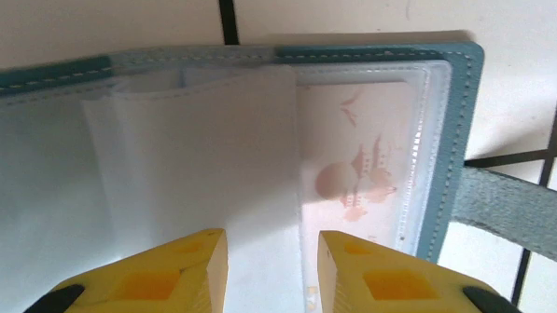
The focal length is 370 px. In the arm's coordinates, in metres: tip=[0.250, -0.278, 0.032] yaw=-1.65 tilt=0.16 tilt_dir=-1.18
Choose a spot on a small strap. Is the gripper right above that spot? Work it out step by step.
Small strap: at (516, 205)
Where the gripper would land: (264, 210)
Offset right in the image ≈ 0.080 m
Offset up in the image ≈ -0.005 m
Image right, in the arm's axes = (cos(yaw), sin(yaw)) = (cos(-1.65), sin(-1.65)) = (-0.079, -0.997)
Image up, in the arm's axes = (-sin(yaw), cos(yaw)) = (0.997, -0.079)
Move = offset right × image right + offset up × image up = 0.080 × (-0.079, -0.997) + (-0.005) × (0.997, -0.079) = (-0.011, -0.079) m
New position = tip + move = (0.250, -0.278) + (-0.011, -0.079) = (0.239, -0.357) m
Distance to move = √((-0.011)² + (-0.079)²) = 0.080 m
Lined up (within 0.02 m)? 0.080 ≥ 0.02, so no
